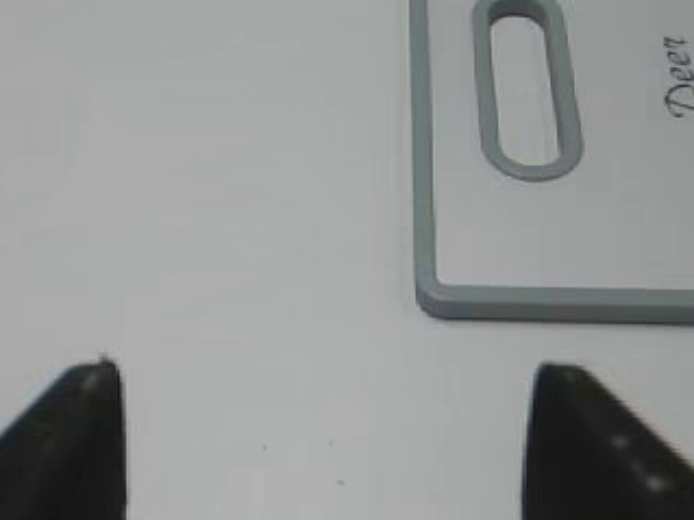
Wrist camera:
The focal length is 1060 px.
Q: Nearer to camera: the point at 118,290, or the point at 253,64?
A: point at 118,290
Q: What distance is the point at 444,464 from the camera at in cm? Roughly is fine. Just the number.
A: 36
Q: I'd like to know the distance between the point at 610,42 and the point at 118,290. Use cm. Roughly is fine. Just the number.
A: 24
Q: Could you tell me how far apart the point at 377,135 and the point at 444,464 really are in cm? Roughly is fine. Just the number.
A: 15
